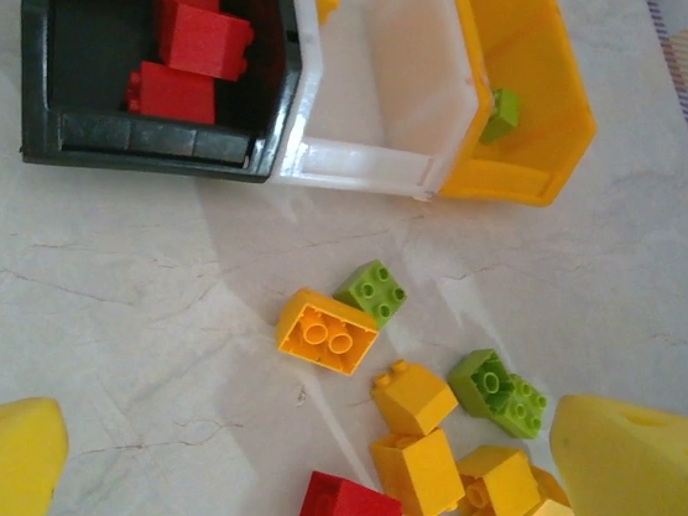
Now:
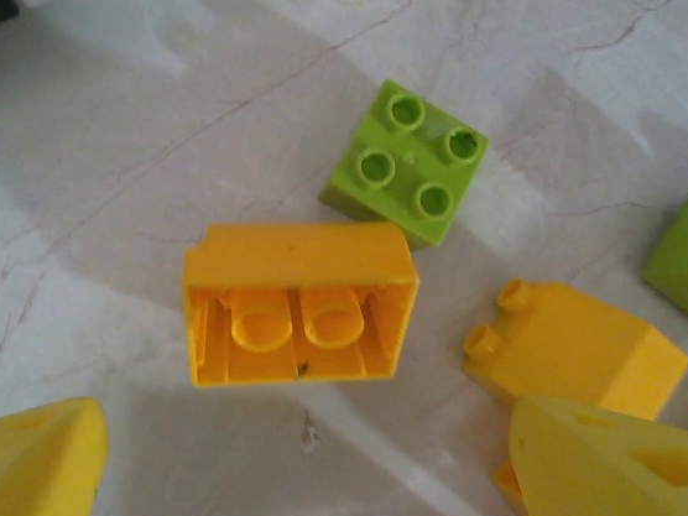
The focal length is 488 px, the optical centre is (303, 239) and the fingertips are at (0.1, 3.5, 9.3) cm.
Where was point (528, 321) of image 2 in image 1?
[403, 375]
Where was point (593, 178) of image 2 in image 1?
[438, 331]
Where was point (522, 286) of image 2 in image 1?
[403, 362]
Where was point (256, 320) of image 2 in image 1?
[315, 329]
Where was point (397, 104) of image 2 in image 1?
[381, 270]
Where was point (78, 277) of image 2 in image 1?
[229, 290]
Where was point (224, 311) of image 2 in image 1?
[304, 321]
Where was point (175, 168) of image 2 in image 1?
[280, 260]
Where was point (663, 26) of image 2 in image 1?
[477, 280]
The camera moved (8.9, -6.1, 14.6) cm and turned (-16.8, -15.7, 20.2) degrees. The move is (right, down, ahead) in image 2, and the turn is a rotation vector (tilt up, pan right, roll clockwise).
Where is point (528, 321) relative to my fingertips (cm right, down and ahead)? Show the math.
Same point in image 1: (403, 375)
Lens distortion: small
With the camera's turn undone = (403, 375) rotated by (16.8, 15.7, -20.2) degrees = (568, 166)
Parallax in y = 166 − 321 = -155 px
Pixels from centre = 166 − 239 = -73 px
Depth = (focal length × move down − pixels from centre × move ahead) / parallax = (488 × (-6.1) − (-73) × 14.6) / (-155) = (-2976.8 − (-1065.8)) / (-155) = -1911 / (-155) = 12.3 cm
Right of the camera = (x − centre x) × depth / focal length = (528 − 303) × 12.3 / 488 = 5.7 cm
Down from the camera = (y − centre y) × depth / focal length = (321 − 239) × 12.3 / 488 = 2.1 cm
From the fingertips = (right, down, depth) − fingertips = (5.7, 2.1, 12.3) − (0.1, 3.5, 9.3) = (5.6, -1.4, 3.0) cm
Would closing now pinch that exact spot? no
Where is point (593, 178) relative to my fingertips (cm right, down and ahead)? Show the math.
Same point in image 1: (438, 331)
Lens distortion: small
With the camera's turn undone = (438, 331) rotated by (16.8, 15.7, -20.2) degrees = (598, 106)
Parallax in y = 106 − 178 = -72 px
Pixels from centre = 106 − 239 = -133 px
Depth = (focal length × move down − pixels from centre × move ahead) / parallax = (488 × (-6.1) − (-133) × 14.6) / (-72) = (-2976.8 − (-1941.8)) / (-72) = -1035 / (-72) = 14.4 cm
Right of the camera = (x − centre x) × depth / focal length = (593 − 303) × 14.4 / 488 = 8.6 cm
Down from the camera = (y − centre y) × depth / focal length = (178 − 239) × 14.4 / 488 = -1.8 cm
From the fingertips = (right, down, depth) − fingertips = (8.6, -1.8, 14.4) − (0.1, 3.5, 9.3) = (8.5, -5.3, 5.1) cm
Would closing now pinch that exact spot? no
